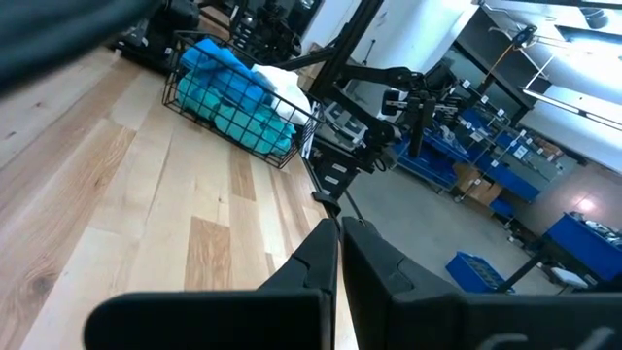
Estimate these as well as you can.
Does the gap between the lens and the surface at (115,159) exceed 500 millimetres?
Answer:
No.
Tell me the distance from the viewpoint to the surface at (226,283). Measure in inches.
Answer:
12.2 inches, roughly.
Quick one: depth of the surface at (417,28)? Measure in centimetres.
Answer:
Around 434.9 centimetres.
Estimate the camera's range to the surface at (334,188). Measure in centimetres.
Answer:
Somewhere near 94.9 centimetres.
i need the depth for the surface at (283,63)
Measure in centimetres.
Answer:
Maybe 74.5 centimetres.
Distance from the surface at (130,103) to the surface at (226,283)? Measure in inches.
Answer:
About 13.9 inches apart.
